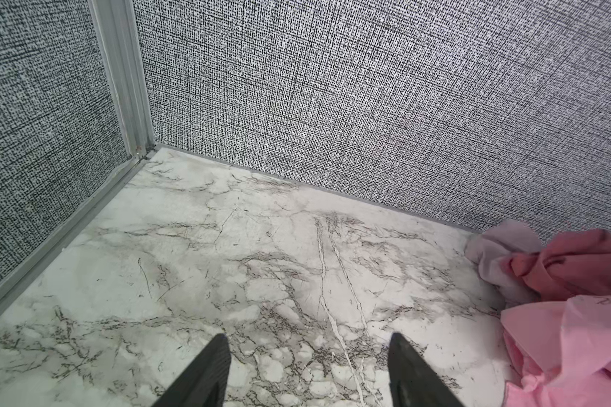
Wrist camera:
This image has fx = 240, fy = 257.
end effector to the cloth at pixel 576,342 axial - 12.8 centimetres
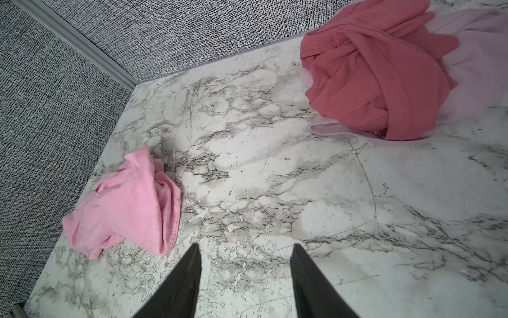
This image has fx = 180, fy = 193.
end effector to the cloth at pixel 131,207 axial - 20.1 centimetres
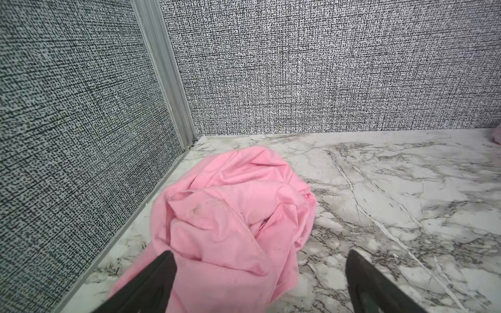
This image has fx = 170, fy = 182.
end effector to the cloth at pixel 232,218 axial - 7.9 centimetres
